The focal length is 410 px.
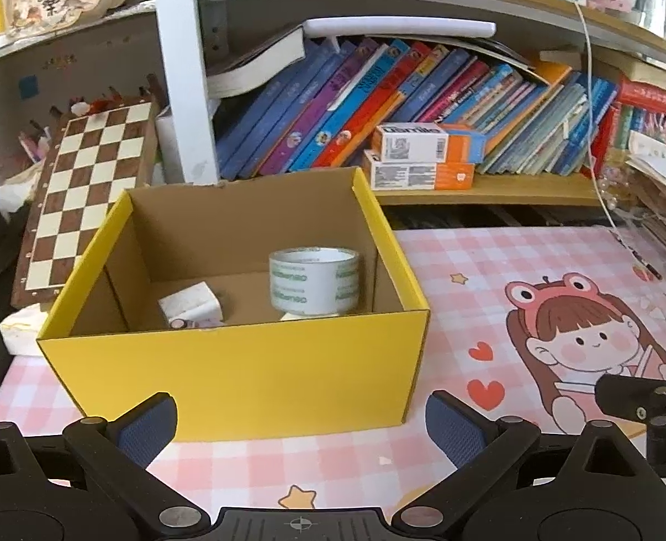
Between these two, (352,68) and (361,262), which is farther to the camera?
(352,68)

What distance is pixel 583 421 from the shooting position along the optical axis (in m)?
0.29

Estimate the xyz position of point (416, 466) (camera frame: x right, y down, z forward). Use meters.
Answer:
(0.062, 0.139, 0.267)

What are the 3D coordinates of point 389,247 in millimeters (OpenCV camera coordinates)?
(40, -17, 288)

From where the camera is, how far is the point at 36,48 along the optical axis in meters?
0.53

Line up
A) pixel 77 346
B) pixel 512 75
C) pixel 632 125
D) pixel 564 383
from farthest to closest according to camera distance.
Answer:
pixel 632 125 > pixel 512 75 > pixel 564 383 > pixel 77 346

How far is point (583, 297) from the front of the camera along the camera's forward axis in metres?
0.42

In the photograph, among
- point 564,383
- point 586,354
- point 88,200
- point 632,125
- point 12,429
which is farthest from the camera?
point 632,125

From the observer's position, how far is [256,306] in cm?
40.3

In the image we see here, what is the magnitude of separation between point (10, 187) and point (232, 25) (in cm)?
44.1

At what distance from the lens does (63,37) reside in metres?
0.54

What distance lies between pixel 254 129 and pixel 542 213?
0.52m

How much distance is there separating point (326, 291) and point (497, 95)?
410 mm

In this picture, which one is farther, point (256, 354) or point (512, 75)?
point (512, 75)

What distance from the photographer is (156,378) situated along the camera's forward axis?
0.754 ft

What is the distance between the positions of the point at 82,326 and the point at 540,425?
364mm

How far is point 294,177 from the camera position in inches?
15.29

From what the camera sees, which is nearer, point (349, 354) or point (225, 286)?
point (349, 354)

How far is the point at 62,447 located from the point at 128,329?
302 mm

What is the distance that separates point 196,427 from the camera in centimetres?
26.3

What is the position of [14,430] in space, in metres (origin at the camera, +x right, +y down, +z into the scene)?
(-0.074, 0.037, 0.070)

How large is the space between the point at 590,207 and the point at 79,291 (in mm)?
749

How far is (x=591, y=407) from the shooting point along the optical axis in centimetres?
30.0
